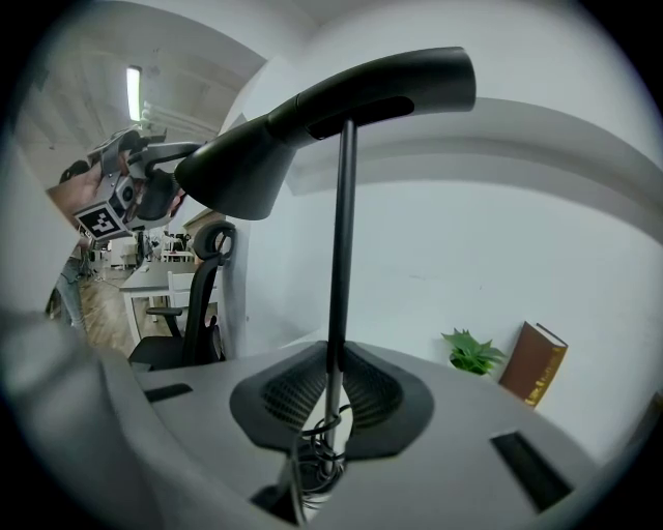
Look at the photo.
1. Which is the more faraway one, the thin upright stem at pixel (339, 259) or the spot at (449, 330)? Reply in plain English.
I'd go with the spot at (449, 330).
